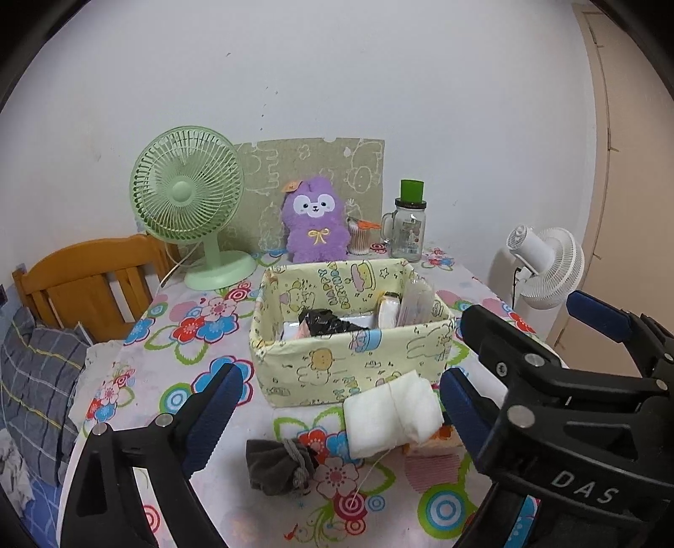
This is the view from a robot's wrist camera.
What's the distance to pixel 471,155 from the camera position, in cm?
Around 61.2 cm.

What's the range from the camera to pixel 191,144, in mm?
Around 317 mm.

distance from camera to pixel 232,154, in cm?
Around 36.1 cm.

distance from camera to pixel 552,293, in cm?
Around 57.6 cm.

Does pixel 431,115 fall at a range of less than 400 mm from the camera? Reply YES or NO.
NO.

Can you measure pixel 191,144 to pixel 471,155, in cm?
Around 71.3 cm.

